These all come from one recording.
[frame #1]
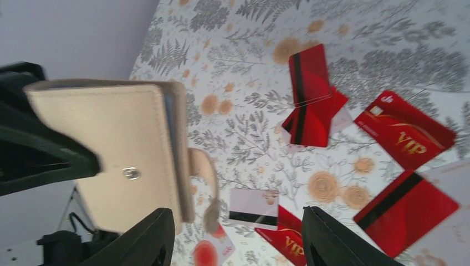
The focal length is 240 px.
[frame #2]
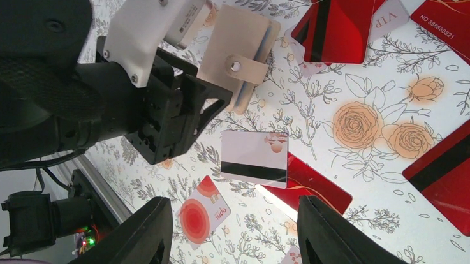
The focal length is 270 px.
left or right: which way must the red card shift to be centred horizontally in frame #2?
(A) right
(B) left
B
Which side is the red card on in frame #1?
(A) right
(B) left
A
